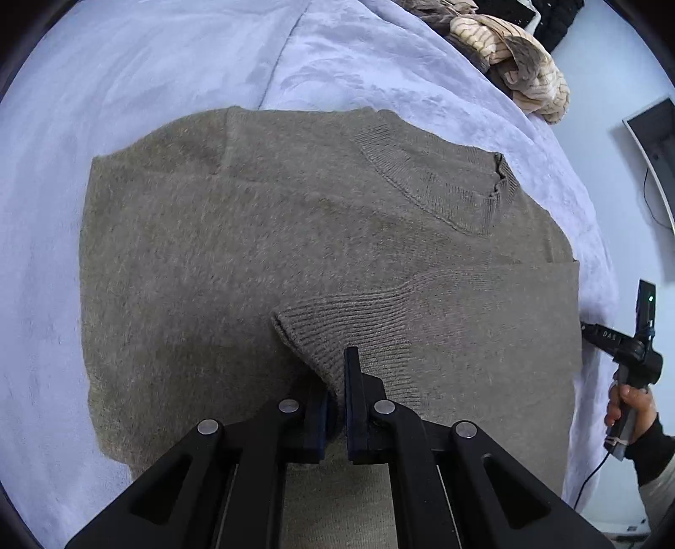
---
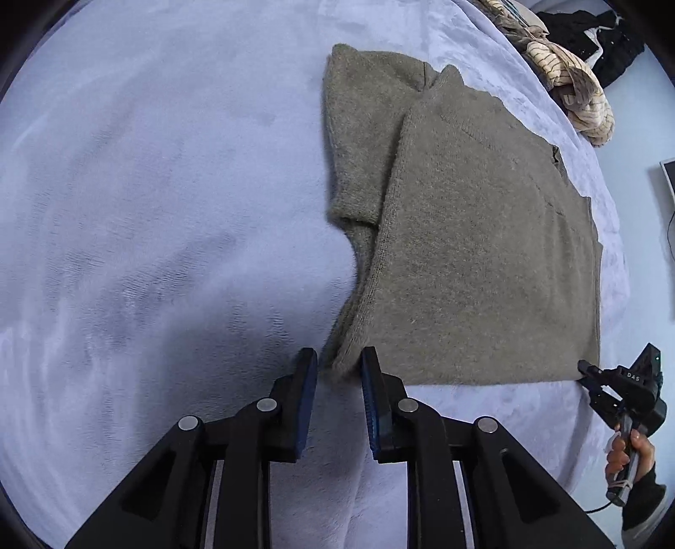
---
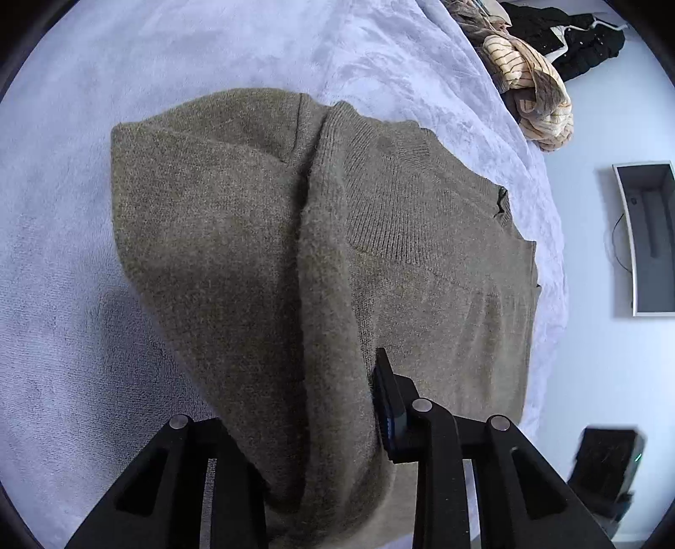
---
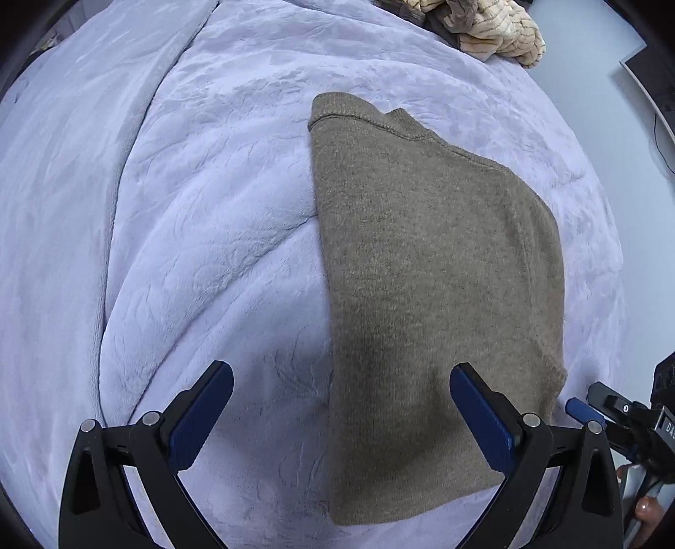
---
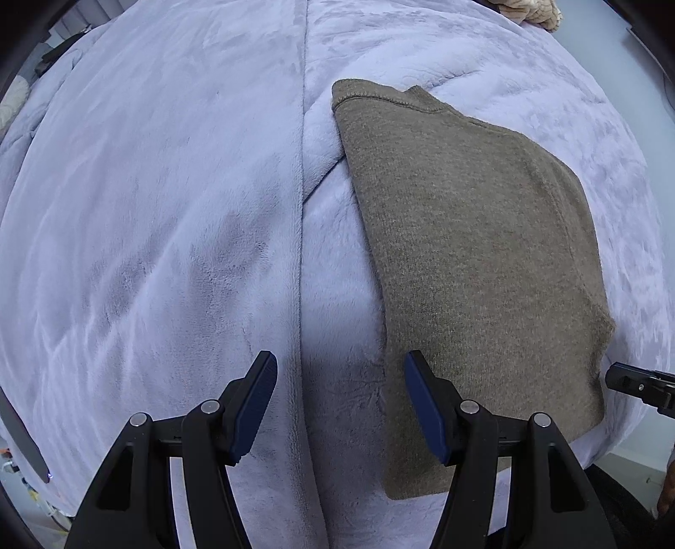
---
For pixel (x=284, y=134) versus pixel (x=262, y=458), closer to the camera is pixel (x=262, y=458).
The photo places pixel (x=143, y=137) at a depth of 166 millimeters.
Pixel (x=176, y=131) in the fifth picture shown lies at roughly 173 millimeters from the camera.
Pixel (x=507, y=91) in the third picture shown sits 346 millimeters from the camera.
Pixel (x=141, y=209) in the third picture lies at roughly 72 millimeters from the camera.
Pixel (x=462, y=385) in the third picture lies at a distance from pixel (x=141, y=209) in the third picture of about 236 millimeters.
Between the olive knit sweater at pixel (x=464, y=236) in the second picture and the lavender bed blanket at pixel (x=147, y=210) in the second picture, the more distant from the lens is the olive knit sweater.
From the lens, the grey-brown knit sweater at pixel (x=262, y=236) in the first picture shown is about 121 millimeters away.
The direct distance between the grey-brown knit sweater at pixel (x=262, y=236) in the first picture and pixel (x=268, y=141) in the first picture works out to 61 millimeters.
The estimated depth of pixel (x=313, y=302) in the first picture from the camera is 122 millimeters.
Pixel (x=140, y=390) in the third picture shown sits 82 millimeters from the camera.
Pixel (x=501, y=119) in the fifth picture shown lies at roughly 197 millimeters from the camera.
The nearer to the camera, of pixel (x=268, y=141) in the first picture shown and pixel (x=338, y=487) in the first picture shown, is pixel (x=338, y=487) in the first picture shown.
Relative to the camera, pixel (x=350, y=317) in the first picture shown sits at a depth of 127 millimeters.
